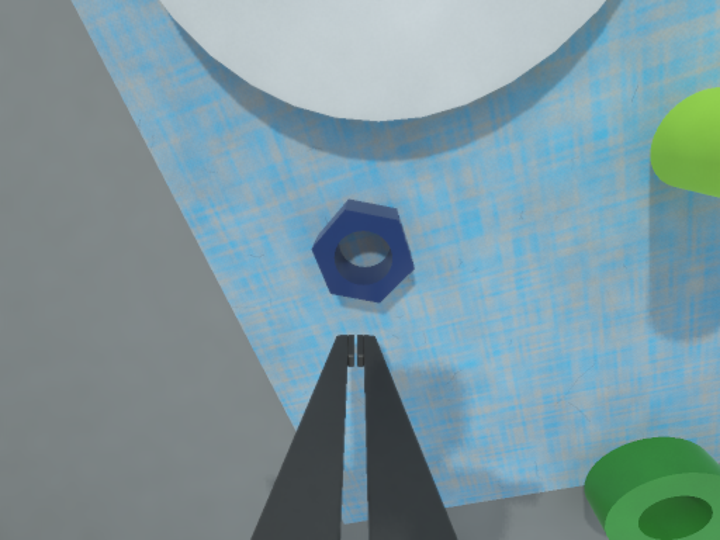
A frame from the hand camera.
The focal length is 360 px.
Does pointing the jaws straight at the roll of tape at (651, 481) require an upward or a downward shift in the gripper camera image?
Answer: down
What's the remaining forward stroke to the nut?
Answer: 0.9cm
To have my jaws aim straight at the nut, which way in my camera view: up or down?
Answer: up
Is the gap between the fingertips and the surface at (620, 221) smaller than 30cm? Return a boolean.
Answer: true
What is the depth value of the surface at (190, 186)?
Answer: 13.6cm
